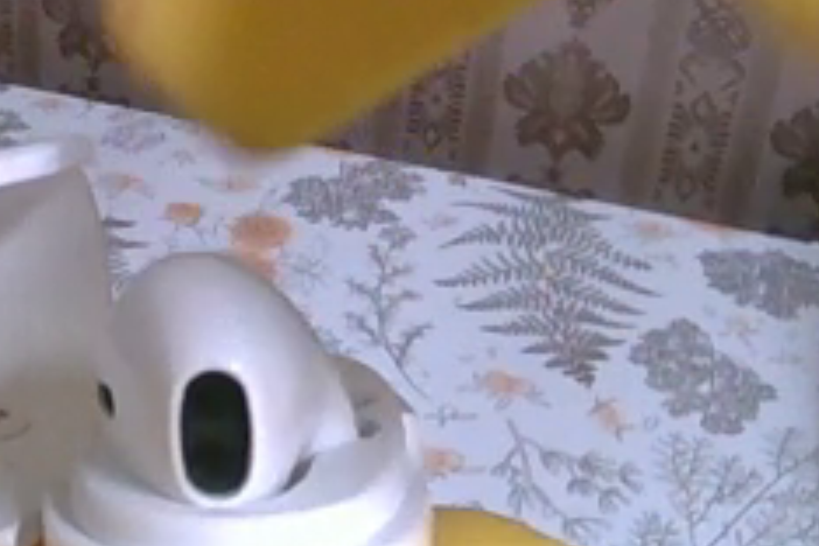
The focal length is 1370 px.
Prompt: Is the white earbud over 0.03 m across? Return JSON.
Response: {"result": false}

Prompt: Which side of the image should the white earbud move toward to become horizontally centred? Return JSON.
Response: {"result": "right"}

